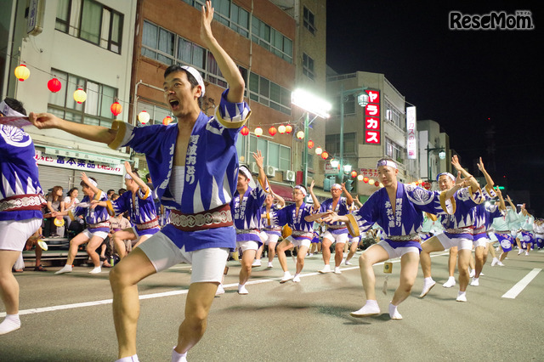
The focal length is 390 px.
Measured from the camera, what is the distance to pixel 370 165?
35.3 meters

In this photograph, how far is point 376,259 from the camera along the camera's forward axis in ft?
17.7

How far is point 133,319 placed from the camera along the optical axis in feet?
8.29

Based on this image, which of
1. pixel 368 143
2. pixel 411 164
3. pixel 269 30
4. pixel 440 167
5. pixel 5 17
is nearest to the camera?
pixel 5 17

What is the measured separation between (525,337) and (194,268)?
394 centimetres

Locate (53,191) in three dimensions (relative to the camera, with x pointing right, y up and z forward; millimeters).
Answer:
(-5915, -287, 10648)

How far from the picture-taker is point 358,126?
35719 mm

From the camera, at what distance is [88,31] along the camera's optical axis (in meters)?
16.0

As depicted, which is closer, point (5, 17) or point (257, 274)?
point (257, 274)

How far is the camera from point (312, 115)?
96.3 ft

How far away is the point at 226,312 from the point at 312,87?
84.5 feet

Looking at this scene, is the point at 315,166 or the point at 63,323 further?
the point at 315,166

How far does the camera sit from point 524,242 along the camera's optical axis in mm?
22734

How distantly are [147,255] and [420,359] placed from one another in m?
2.57

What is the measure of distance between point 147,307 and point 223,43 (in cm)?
1866

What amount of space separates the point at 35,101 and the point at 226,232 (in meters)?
14.4

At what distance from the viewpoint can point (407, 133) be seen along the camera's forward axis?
42688 millimetres

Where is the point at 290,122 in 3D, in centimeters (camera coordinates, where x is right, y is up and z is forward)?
(114, 362, 2452)

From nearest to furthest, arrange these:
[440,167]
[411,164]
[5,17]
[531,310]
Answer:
[531,310] < [5,17] < [411,164] < [440,167]

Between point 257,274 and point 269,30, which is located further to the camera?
point 269,30

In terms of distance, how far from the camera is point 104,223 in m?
9.10

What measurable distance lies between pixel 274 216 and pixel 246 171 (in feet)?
9.98

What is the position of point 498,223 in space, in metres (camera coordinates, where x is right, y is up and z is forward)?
(8.42, -1.60, 14.65)
